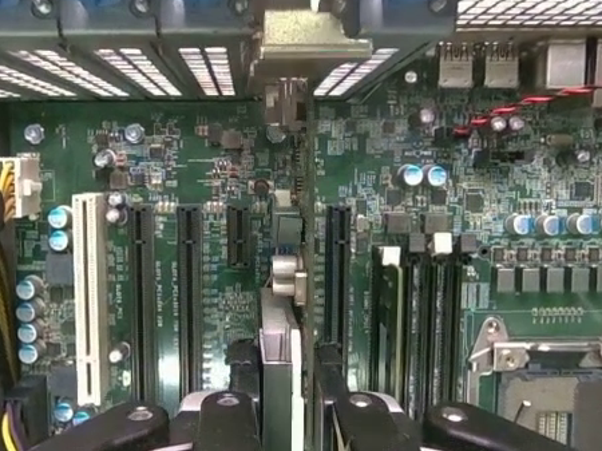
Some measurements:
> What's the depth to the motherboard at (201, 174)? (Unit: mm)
The depth is 216 mm.
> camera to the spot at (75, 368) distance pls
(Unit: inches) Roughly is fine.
Roughly 8 in.
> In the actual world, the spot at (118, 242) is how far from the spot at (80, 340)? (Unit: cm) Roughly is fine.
4 cm or so.
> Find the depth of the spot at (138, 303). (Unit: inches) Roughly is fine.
8 in or so.
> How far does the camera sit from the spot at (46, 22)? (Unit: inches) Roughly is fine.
It's about 4 in away.
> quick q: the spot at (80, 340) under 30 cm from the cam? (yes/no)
yes
